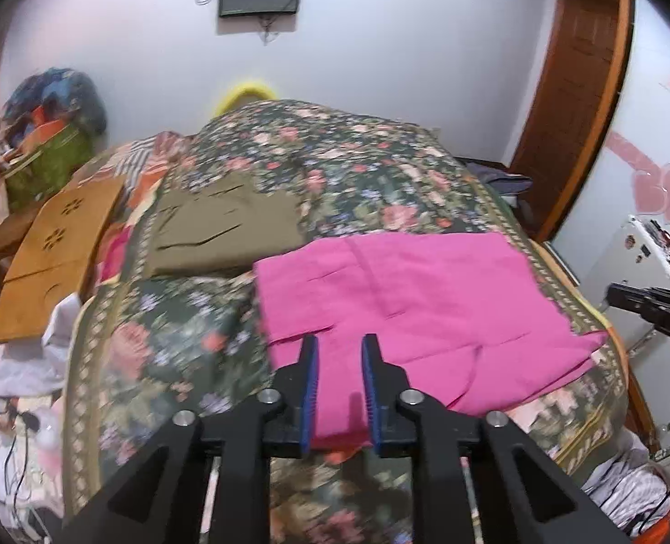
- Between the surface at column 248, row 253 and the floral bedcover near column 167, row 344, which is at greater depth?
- the surface at column 248, row 253
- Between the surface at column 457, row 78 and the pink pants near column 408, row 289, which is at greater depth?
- the surface at column 457, row 78
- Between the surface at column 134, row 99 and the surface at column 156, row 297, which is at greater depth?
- the surface at column 134, row 99
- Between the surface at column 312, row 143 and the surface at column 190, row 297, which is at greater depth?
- the surface at column 312, row 143
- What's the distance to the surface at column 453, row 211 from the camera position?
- 472 mm
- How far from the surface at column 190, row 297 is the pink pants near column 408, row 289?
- 226 mm
